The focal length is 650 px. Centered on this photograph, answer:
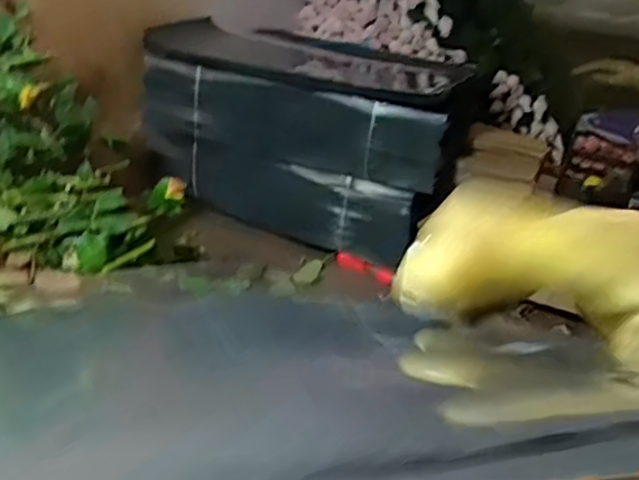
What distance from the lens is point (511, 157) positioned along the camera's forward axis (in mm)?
1088

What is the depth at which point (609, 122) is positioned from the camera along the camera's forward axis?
1454 mm

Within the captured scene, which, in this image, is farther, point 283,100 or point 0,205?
point 283,100

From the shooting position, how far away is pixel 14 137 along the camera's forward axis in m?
0.835

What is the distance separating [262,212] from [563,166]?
0.770 m

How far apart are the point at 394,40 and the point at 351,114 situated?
25.68 inches

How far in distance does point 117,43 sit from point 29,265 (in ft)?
1.996

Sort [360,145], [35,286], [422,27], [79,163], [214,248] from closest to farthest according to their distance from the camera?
[35,286] < [79,163] < [360,145] < [214,248] < [422,27]

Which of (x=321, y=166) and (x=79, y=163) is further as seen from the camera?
(x=321, y=166)

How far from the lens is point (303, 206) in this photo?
46.34 inches

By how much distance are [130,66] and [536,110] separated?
3.288ft

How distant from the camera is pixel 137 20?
1201 millimetres

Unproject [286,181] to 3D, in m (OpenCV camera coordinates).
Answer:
(-0.060, -0.107, 1.175)

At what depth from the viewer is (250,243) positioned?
1208 mm

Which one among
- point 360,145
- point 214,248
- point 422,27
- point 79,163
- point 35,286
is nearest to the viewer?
point 35,286

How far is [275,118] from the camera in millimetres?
1140

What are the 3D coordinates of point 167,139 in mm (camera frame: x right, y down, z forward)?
(-296, -195, 1262)

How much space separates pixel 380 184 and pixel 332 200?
3.82 inches

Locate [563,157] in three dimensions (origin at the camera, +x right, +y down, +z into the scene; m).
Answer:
(0.613, -0.207, 1.628)

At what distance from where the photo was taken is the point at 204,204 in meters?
1.294

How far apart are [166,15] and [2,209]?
661mm

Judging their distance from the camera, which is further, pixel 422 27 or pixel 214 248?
pixel 422 27

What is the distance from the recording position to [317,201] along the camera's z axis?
3.796 feet
